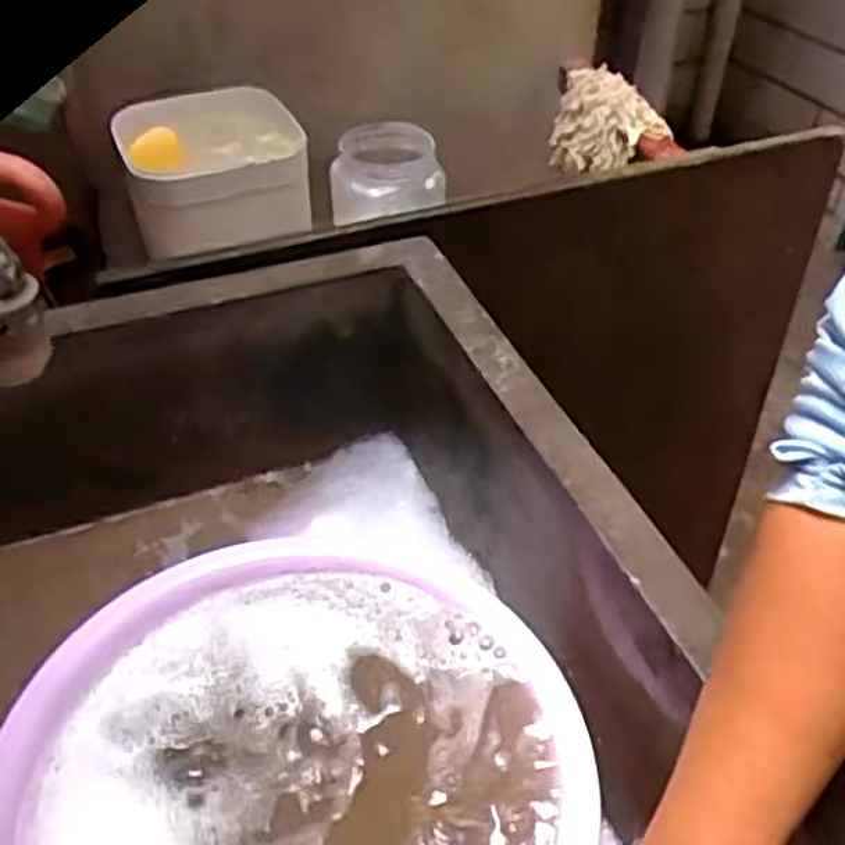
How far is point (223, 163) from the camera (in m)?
0.722
